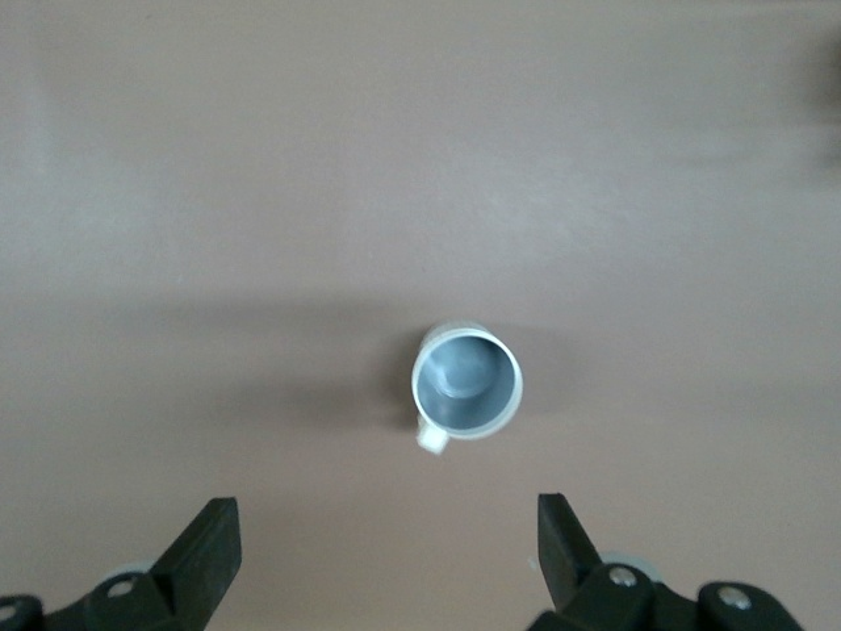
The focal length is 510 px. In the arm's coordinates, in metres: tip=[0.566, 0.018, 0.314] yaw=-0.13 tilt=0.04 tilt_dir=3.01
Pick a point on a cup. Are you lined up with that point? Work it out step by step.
Cup: pixel (465, 375)
Going straight down, the gripper lands at: (420, 354)
Gap right in the picture ≈ 0.040 m
Gap up in the picture ≈ -0.031 m
Picture right, in the arm's axes = (cos(yaw), sin(yaw)) = (cos(-0.13), sin(-0.13)) = (0.992, -0.130)
Picture up, in the arm's axes = (-sin(yaw), cos(yaw)) = (0.130, 0.992)
Move = gap right × picture right + gap up × picture up = 0.040 × (0.992, -0.130) + (-0.031) × (0.130, 0.992) = (0.036, -0.036) m
New position = tip + move = (0.566, 0.018) + (0.036, -0.036) = (0.602, -0.018) m
Length of the move = √(0.036² + (-0.036)²) = 0.051 m
Lined up (within 0.02 m)? 0.051 ≥ 0.02, so no
